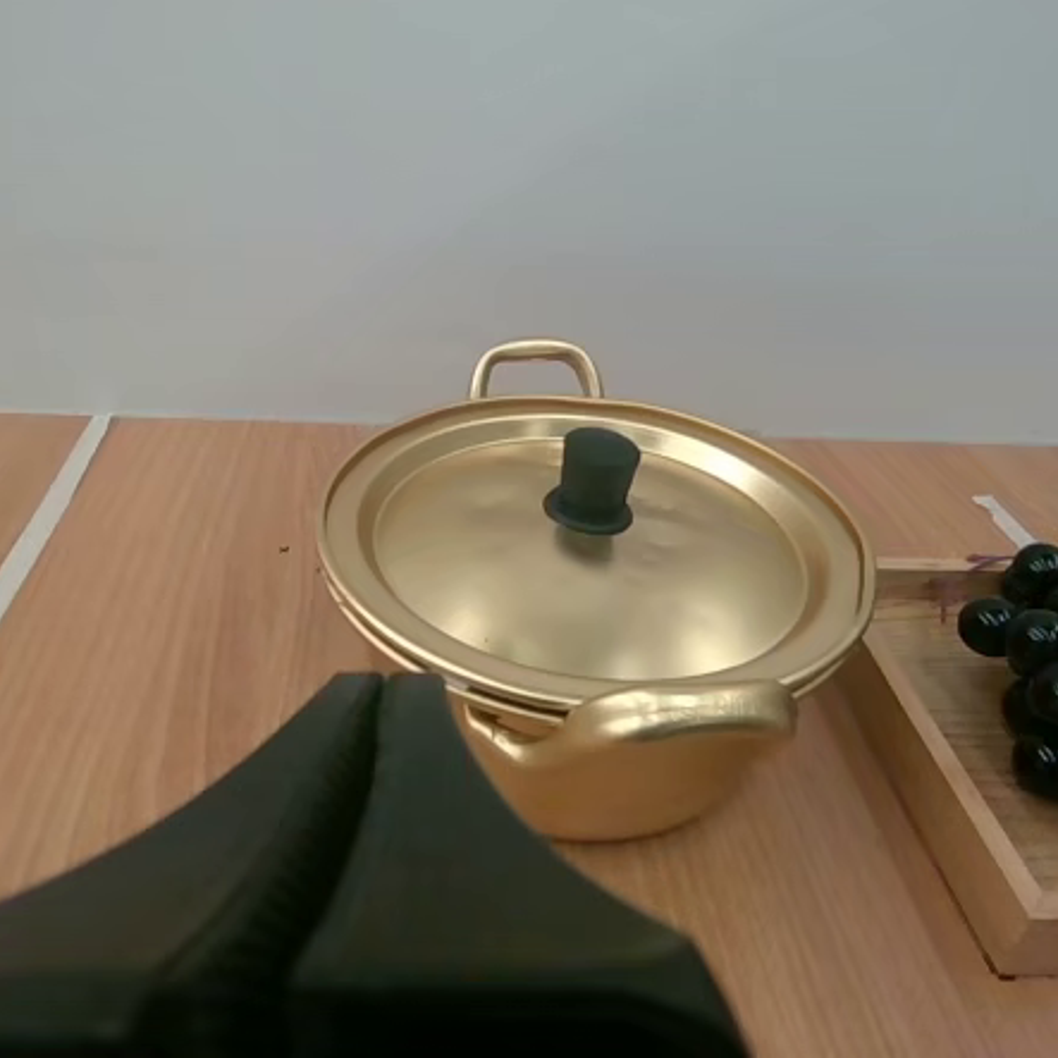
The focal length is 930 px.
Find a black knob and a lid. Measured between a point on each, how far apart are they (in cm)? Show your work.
Black knob: pixel (600, 459), depth ≈ 27.0 cm
Lid: pixel (557, 550), depth ≈ 26.7 cm
Difference in the image plane ≈ 2.9 cm
Depth difference = 27.0 - 26.7 = 0.3 cm
Total distance = √(difference in the image plane² + depth difference²) = √(2.9² + 0.3²) = 2.9 cm
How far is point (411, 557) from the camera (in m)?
0.272
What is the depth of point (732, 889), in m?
0.261
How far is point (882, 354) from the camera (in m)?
0.485
